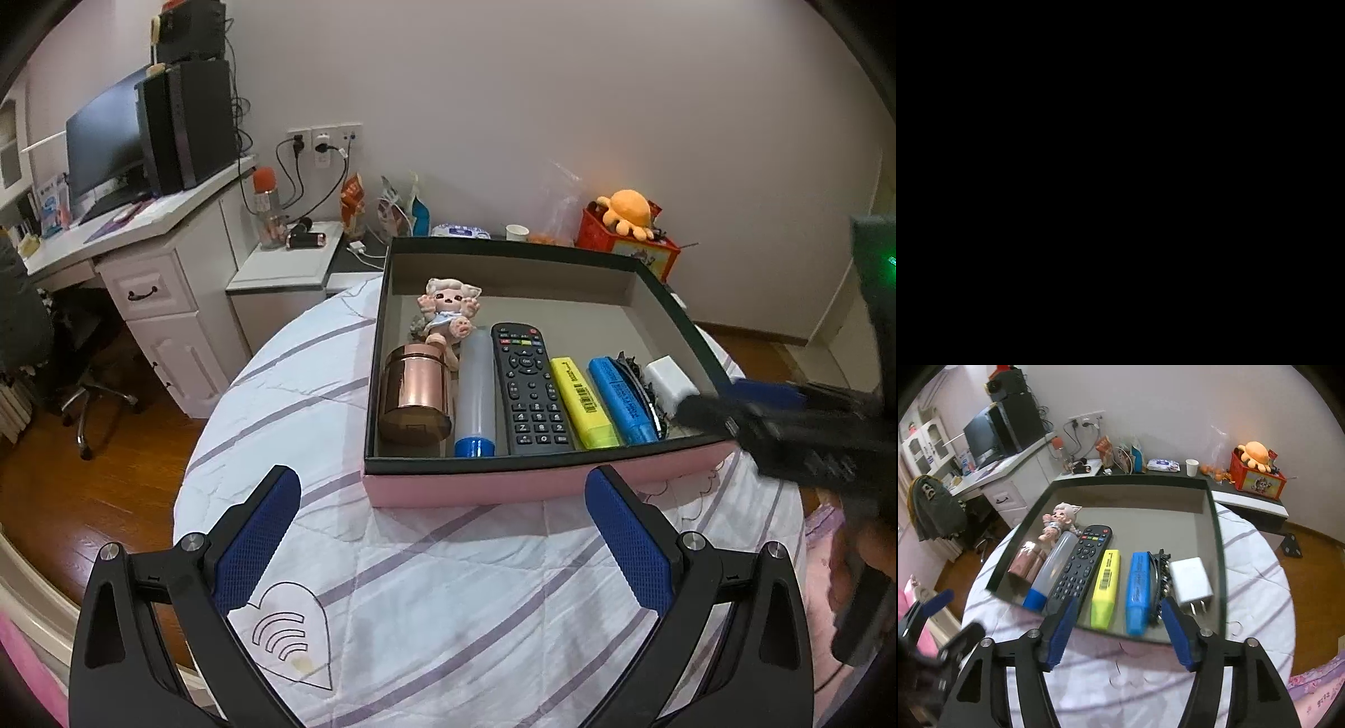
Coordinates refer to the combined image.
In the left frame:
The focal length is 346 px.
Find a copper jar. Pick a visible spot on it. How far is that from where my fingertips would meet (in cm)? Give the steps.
Where the fingertips would meet: at (439, 457), depth ≈ 13.1 cm
Copper jar: at (415, 393), depth ≈ 20.1 cm
Forward = object depth - fingertip depth = 20.1 - 13.1 = 7.0 cm
Right of the fingertips ≈ -1.4 cm
Down from the fingertips ≈ -2.0 cm
Straight-line distance = √(forward² + right² + down²) = √(7.0² + (-1.4)² + (-2.0)²) = 7.4 cm
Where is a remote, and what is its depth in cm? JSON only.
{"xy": [530, 393], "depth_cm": 24.2}
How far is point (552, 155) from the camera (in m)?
0.94
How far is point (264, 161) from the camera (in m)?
0.90
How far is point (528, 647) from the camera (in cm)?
13.9
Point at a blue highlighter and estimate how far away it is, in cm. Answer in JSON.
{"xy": [621, 401], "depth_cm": 24.3}
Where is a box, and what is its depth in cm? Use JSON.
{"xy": [482, 485], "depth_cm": 17.9}
